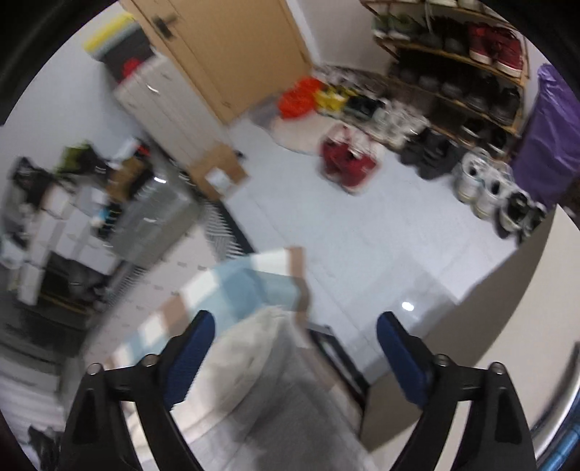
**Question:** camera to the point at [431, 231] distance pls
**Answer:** Approx. 65.9 cm.

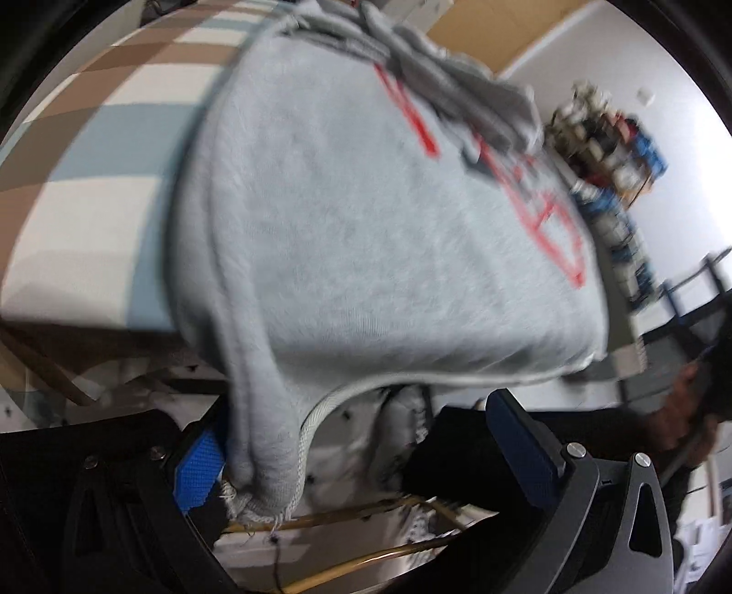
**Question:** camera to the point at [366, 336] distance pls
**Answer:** Approx. 9.8 cm.

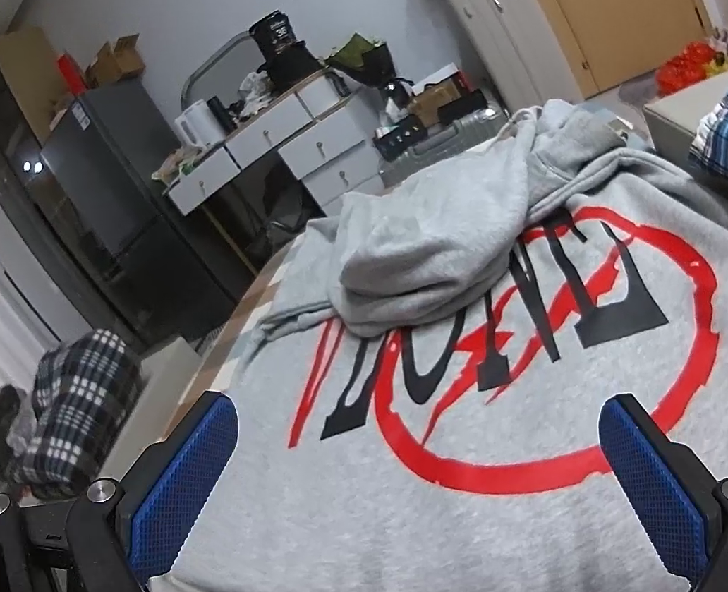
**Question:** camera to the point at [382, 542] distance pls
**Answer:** Approx. 20.9 cm.

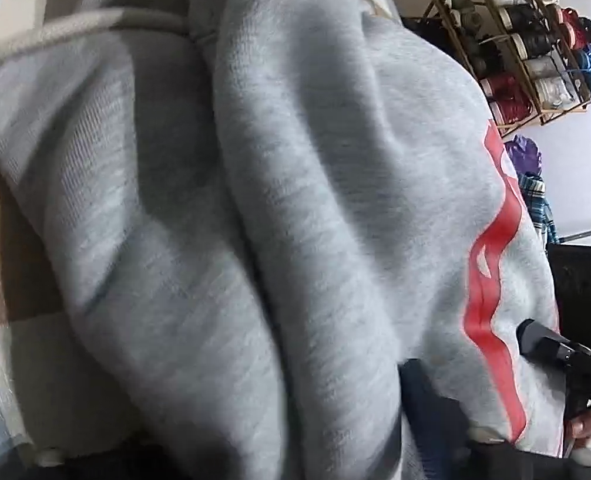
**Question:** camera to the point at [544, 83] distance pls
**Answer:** Approx. 96.1 cm.

